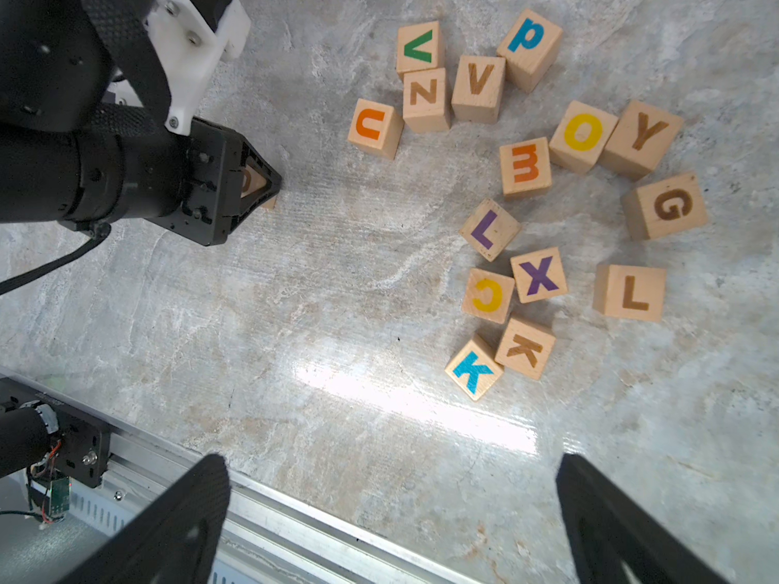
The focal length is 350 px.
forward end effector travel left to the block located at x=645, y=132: 15.4 cm.
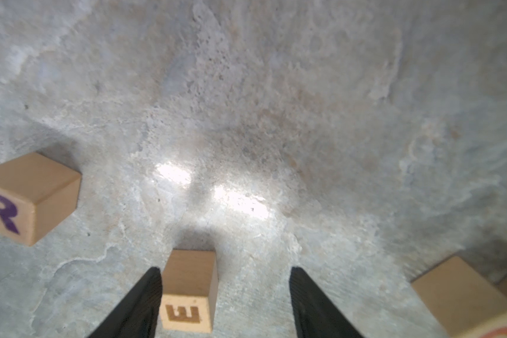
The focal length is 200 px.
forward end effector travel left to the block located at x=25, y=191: 1.4 cm.
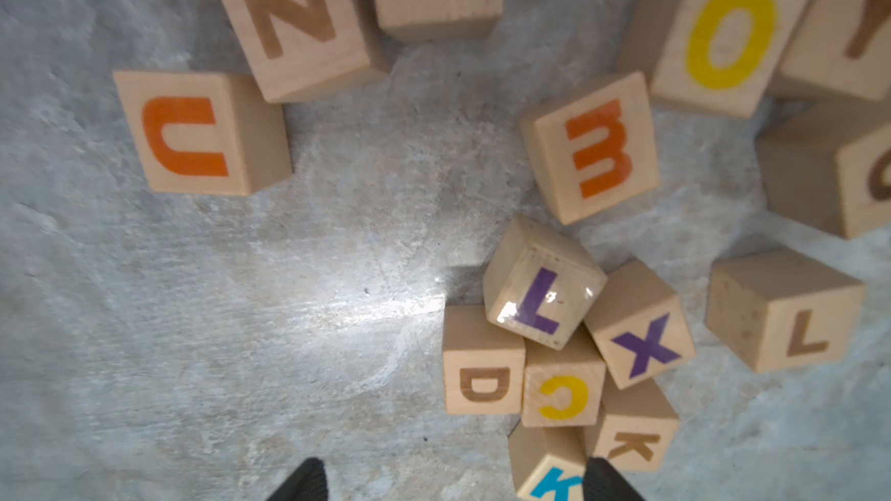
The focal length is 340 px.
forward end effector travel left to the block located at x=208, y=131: 3.6 cm.
